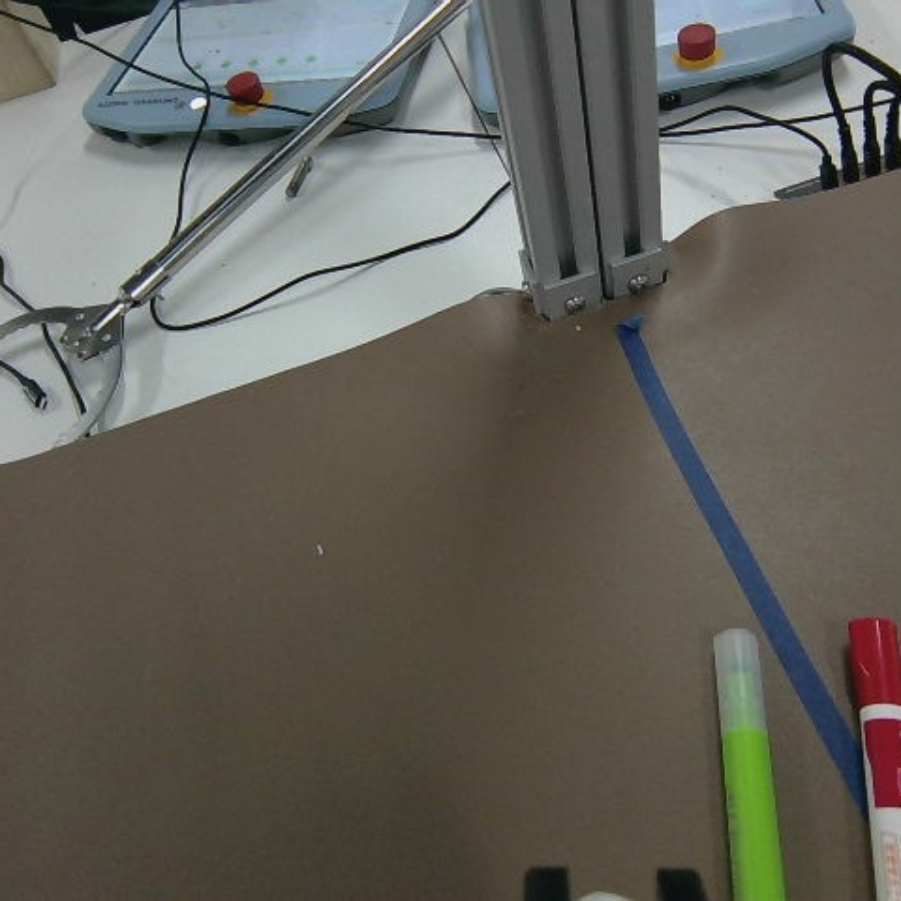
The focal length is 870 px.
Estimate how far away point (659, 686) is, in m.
0.315
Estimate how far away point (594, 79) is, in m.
0.333
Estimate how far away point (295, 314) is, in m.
0.617
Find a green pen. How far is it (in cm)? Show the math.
Location: (755, 858)
Opposite edges: (723, 768), (770, 763)
Span in pixels = sqrt((770 - 723)^2 + (768 - 763)^2) = 47 px
Real span: about 1.5 cm
Depth = focal length * real span / span in pixels = 870 * 1.5 / 47 = 27.8 cm
